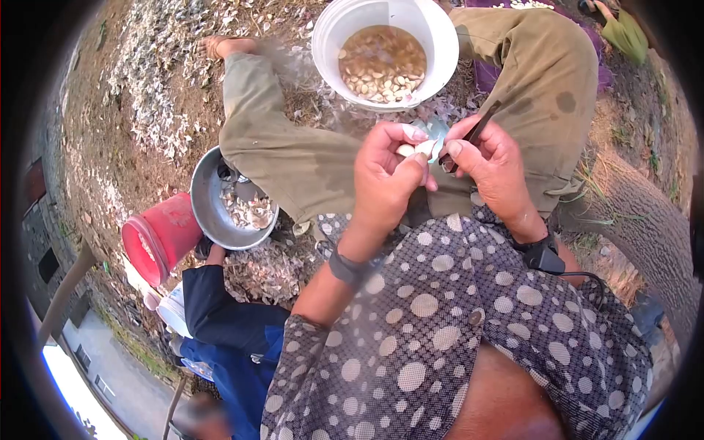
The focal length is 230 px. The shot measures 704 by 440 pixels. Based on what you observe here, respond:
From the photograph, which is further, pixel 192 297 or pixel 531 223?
pixel 192 297

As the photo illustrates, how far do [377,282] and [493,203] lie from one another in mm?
162

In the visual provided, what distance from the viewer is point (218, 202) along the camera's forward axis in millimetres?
764

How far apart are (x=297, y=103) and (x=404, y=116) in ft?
1.148

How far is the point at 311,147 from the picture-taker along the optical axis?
1.271ft

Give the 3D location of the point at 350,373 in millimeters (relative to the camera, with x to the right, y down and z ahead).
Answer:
(-13, 140, 182)

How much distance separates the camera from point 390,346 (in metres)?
0.176

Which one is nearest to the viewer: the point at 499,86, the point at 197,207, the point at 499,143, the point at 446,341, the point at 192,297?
the point at 446,341

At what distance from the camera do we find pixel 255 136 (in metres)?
0.372

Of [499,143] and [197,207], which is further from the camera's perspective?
[197,207]

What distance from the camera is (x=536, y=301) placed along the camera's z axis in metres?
0.158

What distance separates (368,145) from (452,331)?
199 millimetres

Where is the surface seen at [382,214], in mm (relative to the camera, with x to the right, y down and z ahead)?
(19, -13, 228)

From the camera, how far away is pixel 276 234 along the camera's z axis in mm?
898

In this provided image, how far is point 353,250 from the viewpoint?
275mm

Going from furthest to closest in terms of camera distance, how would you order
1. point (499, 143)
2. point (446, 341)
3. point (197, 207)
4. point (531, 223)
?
1. point (197, 207)
2. point (531, 223)
3. point (499, 143)
4. point (446, 341)

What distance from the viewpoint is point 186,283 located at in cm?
62.7

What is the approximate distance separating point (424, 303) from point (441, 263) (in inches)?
2.13

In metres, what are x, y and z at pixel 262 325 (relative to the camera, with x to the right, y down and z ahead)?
(-0.379, 0.368, 0.717)

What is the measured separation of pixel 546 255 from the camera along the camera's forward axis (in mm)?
201

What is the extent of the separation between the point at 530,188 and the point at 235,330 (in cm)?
88.3

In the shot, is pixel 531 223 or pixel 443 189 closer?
pixel 531 223

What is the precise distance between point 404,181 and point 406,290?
11.2 centimetres
